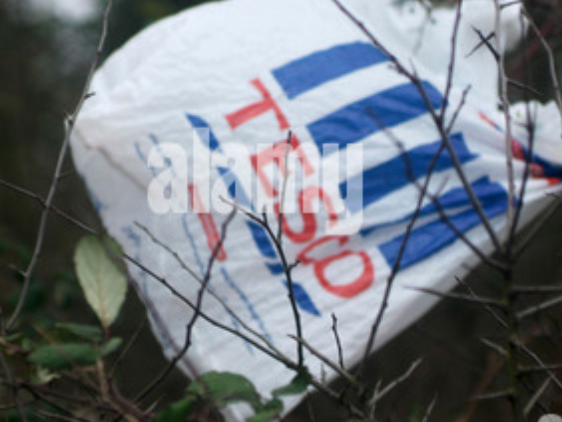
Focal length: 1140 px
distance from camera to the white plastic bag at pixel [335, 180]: 90.8 centimetres
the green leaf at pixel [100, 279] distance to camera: 79.6 centimetres
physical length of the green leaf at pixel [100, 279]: 6.2 centimetres
